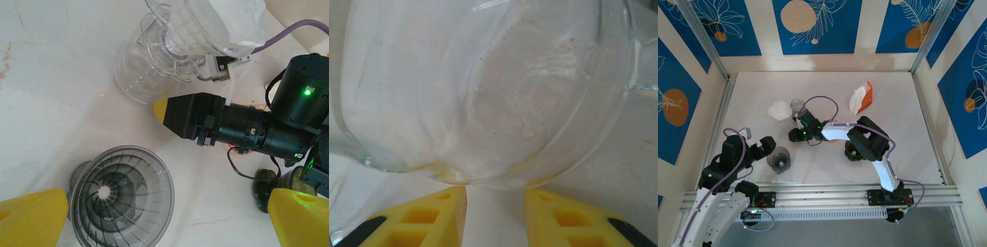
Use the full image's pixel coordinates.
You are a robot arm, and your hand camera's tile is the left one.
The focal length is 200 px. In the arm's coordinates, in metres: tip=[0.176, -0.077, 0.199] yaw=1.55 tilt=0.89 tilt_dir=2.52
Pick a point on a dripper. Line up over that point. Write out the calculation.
Dripper: at (121, 198)
Spot straight below the gripper: (91, 185)
Offset right in the picture ≈ 0.048 m
Offset up in the picture ≈ -0.018 m
Picture right, in the arm's axes = (cos(yaw), sin(yaw)) = (cos(1.55), sin(1.55)) = (0.021, 1.000)
Picture up, in the arm's axes = (-sin(yaw), cos(yaw)) = (-1.000, 0.021)
Move = offset right · picture right + offset up · picture up = 0.048 · (0.021, 1.000) + (-0.018) · (-1.000, 0.021) = (0.019, 0.048) m
New position = tip + move = (0.176, -0.077) + (0.019, 0.048) = (0.195, -0.029) m
Distance to move = √(0.019² + 0.048²) = 0.052 m
Already lined up (within 0.02 m)? 0.052 ≥ 0.02, so no
